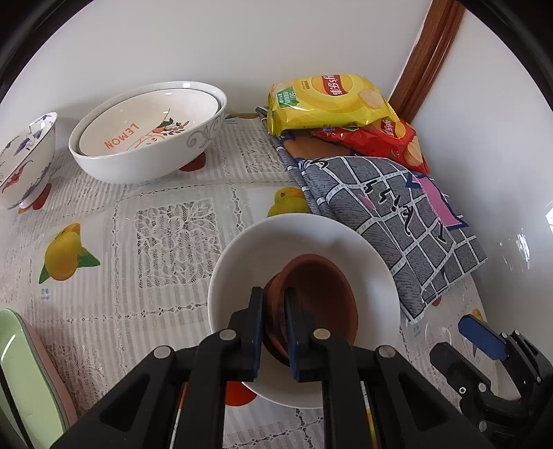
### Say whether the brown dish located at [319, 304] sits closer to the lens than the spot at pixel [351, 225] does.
Yes

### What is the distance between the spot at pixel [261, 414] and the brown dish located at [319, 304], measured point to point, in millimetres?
97 millimetres

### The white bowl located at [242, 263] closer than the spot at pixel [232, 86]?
Yes

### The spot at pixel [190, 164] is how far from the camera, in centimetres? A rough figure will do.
23 centimetres

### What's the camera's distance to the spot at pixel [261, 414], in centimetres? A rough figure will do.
12 centimetres

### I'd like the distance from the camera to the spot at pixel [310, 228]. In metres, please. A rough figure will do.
0.15 metres

